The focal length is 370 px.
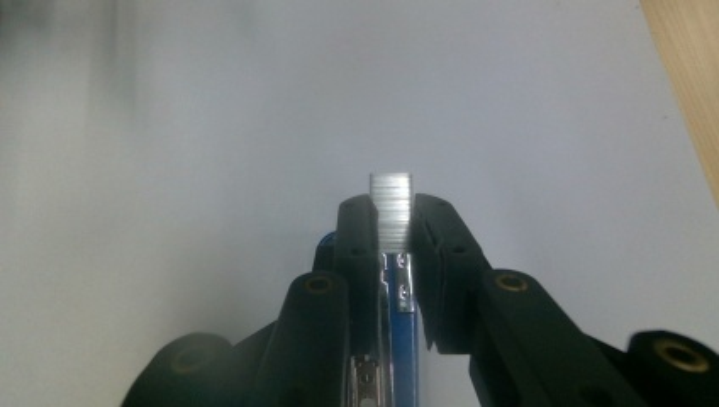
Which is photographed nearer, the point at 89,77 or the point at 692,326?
the point at 692,326

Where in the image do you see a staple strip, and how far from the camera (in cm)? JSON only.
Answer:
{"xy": [390, 204], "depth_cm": 10.5}

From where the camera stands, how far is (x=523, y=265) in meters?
0.215

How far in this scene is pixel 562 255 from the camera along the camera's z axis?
0.705 ft

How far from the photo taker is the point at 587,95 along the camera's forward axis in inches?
9.58

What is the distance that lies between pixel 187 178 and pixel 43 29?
7.21 inches

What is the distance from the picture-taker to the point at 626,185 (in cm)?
22.4

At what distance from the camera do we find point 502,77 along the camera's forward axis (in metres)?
0.252

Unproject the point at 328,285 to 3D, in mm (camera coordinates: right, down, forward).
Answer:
(-6, 16, 69)

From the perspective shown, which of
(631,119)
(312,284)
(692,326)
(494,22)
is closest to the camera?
(312,284)

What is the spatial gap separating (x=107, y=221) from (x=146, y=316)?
7.0 cm

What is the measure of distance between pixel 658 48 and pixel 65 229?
1.365 ft

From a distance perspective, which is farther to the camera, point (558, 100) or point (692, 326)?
point (558, 100)

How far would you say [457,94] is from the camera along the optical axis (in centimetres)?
25.0

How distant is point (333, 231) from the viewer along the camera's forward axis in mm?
228

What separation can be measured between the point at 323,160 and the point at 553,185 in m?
0.146

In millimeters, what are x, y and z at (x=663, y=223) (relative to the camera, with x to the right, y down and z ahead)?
(180, 12, 216)

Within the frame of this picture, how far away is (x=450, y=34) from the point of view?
0.264 metres
